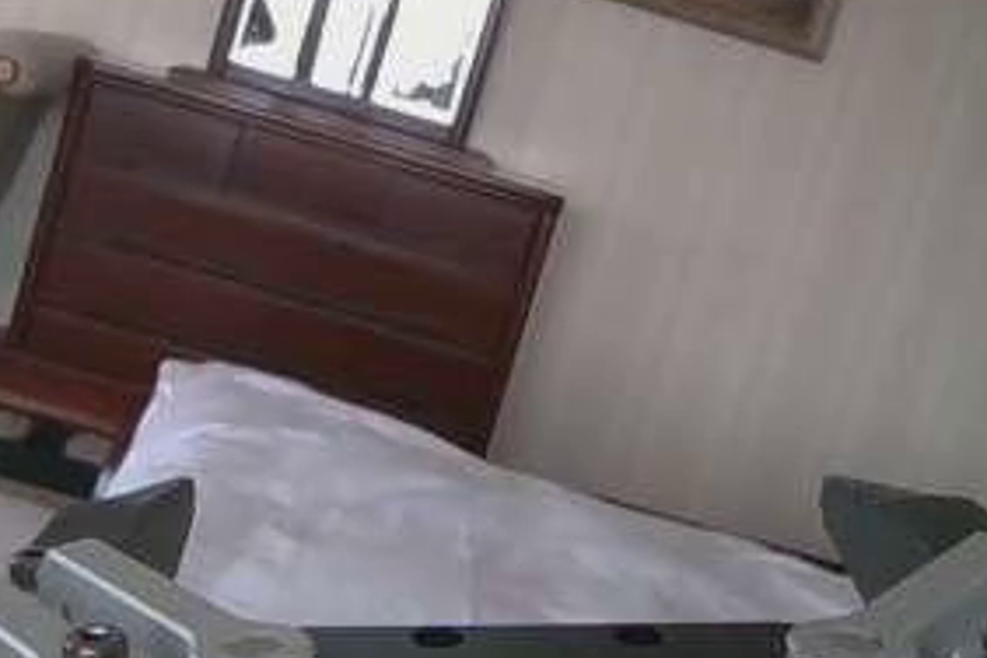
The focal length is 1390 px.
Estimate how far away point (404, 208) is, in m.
3.189
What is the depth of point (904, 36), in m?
3.656
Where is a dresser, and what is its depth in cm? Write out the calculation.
Location: (225, 222)
Edge pixels: (47, 201), (524, 325)
Span in the image = sqrt((524 - 47)^2 + (325 - 201)^2) = 493 px
Physical span: about 113.3 cm
Distance = focal length * physical span / span in the image = 1390 * 113.3 / 493 = 319.4 cm
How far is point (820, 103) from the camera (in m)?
3.665
